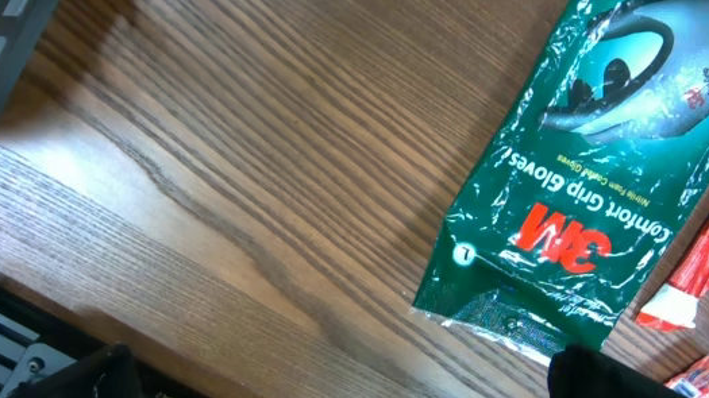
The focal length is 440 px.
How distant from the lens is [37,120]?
249mm

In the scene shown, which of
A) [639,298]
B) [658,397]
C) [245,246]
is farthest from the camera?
[639,298]

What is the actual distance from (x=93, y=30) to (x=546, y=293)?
30.6 centimetres

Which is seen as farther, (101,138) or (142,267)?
(142,267)

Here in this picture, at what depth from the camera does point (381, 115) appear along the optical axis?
256 mm

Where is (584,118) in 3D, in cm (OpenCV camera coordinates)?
(12.8, -4.5, 24.6)

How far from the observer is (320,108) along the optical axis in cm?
25.4

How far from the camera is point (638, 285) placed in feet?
0.905

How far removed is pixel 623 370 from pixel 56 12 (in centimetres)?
29.5

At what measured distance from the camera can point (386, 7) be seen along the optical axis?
0.241 m

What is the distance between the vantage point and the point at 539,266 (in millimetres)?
269

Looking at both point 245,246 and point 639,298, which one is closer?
point 245,246

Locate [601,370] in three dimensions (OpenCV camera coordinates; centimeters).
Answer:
(4.7, 3.2, 8.2)

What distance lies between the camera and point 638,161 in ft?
0.829

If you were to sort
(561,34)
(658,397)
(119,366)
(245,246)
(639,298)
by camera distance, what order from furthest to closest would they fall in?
(639,298) → (245,246) → (561,34) → (119,366) → (658,397)

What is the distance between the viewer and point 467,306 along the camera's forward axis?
0.266 m

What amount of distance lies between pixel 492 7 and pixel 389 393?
0.257 m

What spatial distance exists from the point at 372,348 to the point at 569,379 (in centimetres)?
21.6

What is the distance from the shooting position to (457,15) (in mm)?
244

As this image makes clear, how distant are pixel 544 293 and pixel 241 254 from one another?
0.193 m

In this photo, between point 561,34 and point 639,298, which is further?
point 639,298

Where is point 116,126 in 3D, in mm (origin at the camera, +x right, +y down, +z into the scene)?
(-138, -42, 252)

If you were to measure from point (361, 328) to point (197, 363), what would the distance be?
115mm
